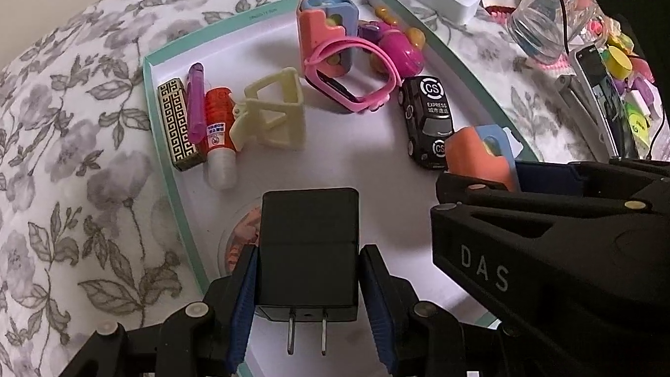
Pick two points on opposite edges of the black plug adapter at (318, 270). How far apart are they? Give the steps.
Actual size: about 3.7 cm
Edge pixels: (257, 269), (357, 271)
Size in pixels = sqrt((357 - 257)^2 + (271 - 269)^2) = 100 px
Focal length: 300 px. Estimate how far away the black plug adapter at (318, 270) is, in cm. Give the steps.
Depth = focal length * actual size / size in pixels = 300 * 3.7 / 100 = 11.1 cm
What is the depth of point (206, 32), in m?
0.236
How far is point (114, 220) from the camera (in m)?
0.198
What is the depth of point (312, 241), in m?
0.111
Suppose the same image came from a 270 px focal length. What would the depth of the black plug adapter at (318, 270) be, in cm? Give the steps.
Depth = focal length * actual size / size in pixels = 270 * 3.7 / 100 = 10.0 cm
